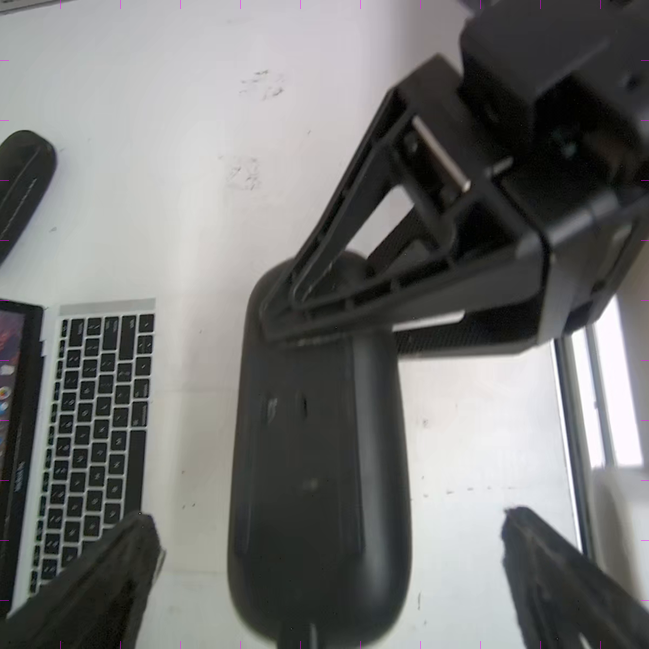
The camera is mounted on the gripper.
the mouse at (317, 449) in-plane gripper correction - Left by 0.2 inches; up by 0.3 inches.
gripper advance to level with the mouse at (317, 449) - 0.6 inches.
